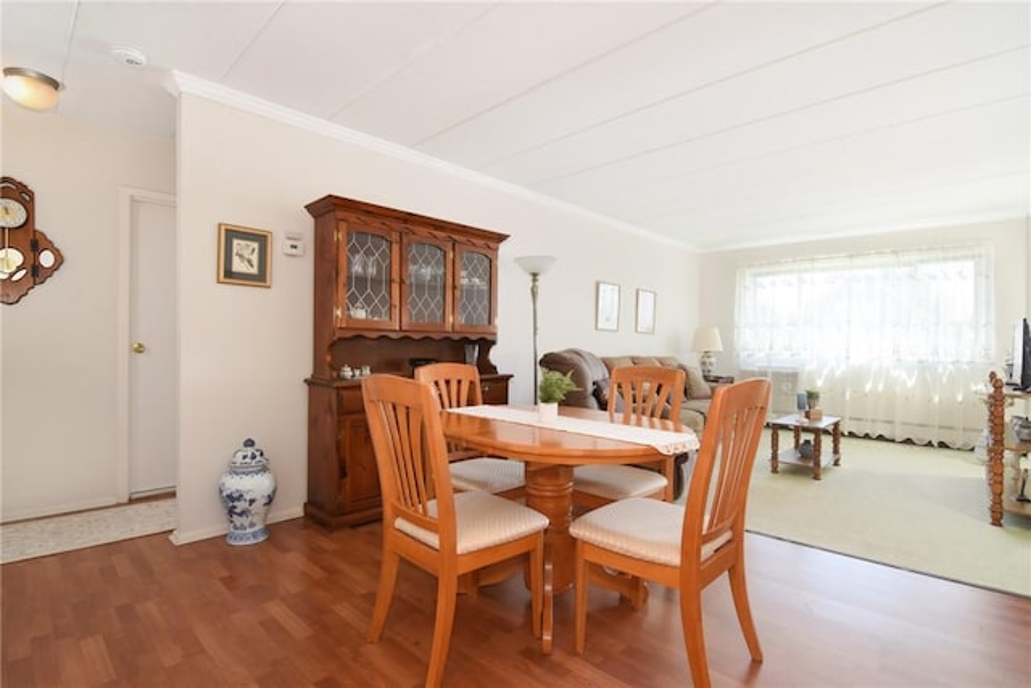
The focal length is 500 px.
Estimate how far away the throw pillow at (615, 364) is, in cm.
519.7
